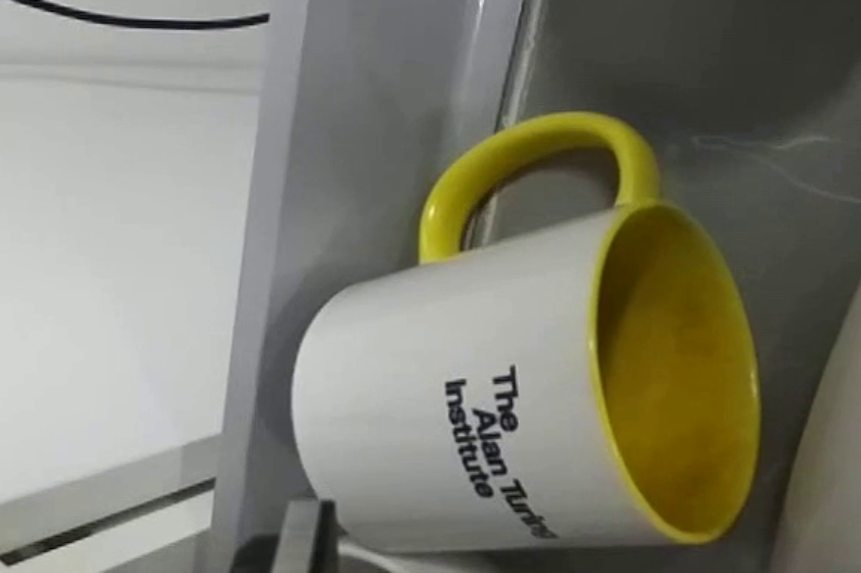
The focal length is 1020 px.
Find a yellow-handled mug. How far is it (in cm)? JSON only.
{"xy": [526, 404], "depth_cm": 22.3}
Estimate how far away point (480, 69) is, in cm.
29.6
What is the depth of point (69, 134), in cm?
69.6
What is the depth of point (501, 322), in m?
0.229
